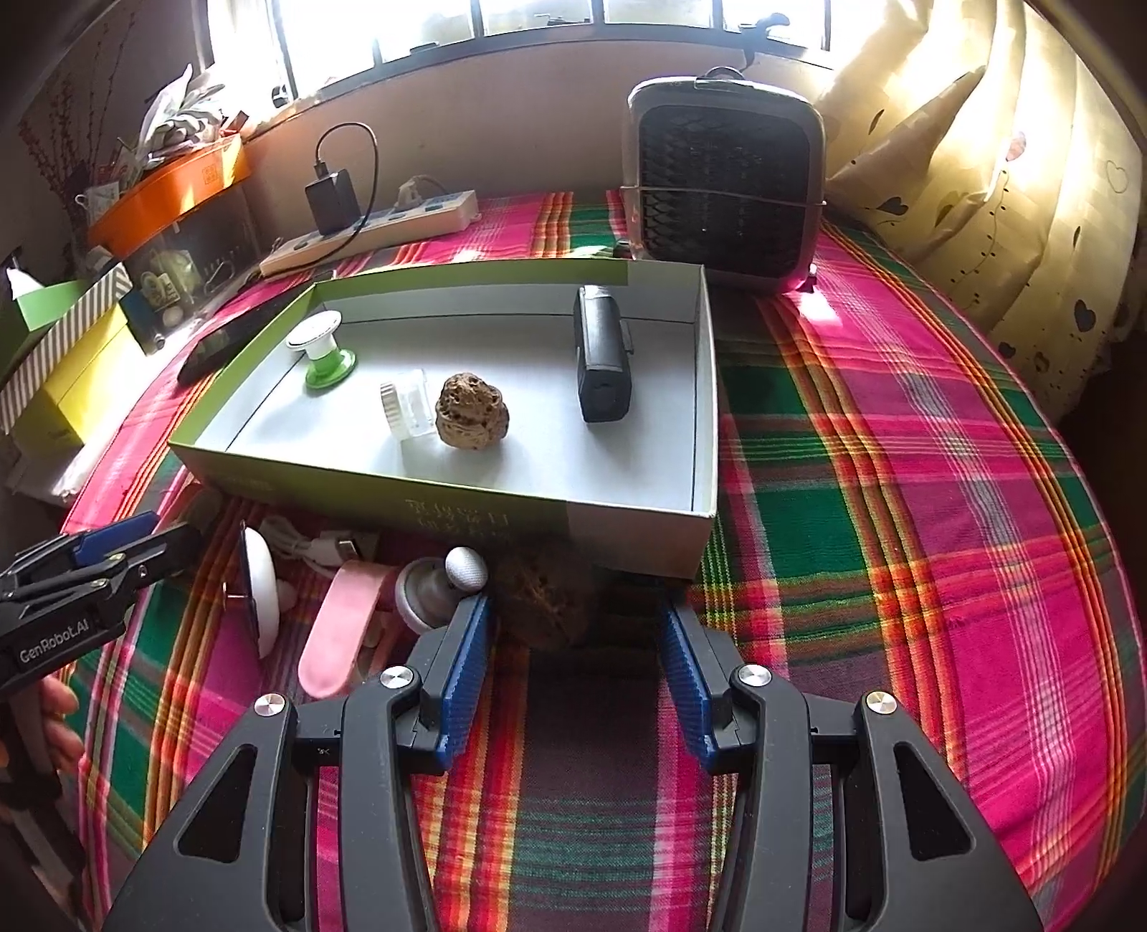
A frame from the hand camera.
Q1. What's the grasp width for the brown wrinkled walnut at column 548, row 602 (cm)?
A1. About 2.9 cm across.

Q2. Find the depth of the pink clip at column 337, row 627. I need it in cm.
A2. 10.6 cm from the camera.

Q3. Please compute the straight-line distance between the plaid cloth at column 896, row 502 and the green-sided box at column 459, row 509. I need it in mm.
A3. Around 161 mm, point to point.

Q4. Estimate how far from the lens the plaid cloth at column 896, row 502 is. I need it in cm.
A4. That's 14.0 cm.

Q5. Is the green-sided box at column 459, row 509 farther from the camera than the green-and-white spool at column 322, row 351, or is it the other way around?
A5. The green-and-white spool is deeper.

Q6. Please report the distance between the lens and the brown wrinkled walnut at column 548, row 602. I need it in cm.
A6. The depth is 11.0 cm.

